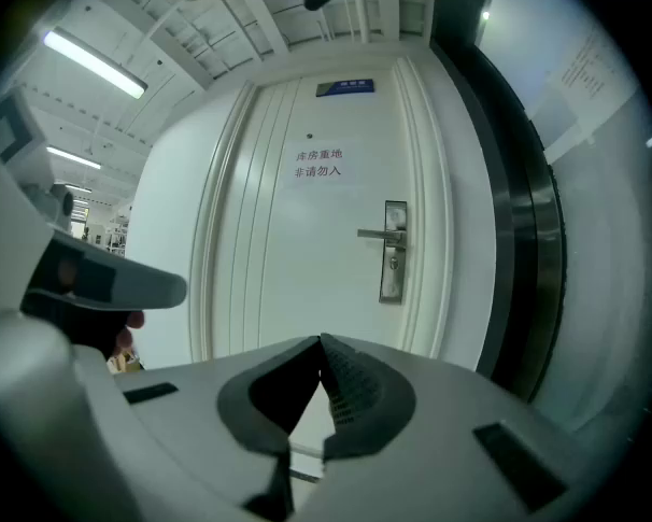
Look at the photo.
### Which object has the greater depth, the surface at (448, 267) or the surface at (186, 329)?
surface at (186, 329)

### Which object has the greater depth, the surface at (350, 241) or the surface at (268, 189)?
surface at (268, 189)

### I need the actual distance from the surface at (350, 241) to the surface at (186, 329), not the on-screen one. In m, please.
0.905

